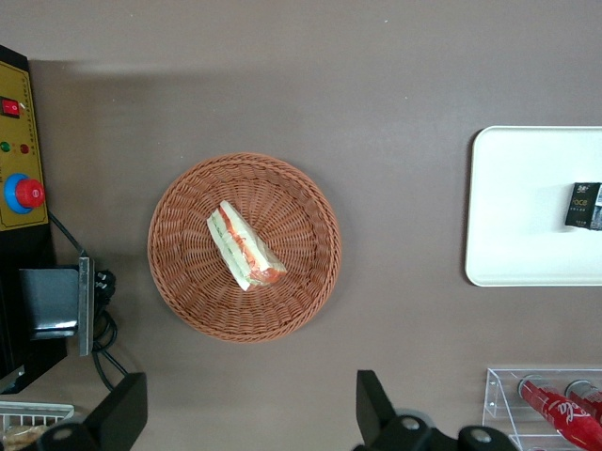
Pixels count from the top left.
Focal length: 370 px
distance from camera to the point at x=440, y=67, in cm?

57.1 cm

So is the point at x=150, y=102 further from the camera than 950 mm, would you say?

No

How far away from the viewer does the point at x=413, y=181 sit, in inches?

23.5 in

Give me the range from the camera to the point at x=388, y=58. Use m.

0.567 m

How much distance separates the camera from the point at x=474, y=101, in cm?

57.9 cm

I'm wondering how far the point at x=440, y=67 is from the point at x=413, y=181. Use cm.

18.3 cm

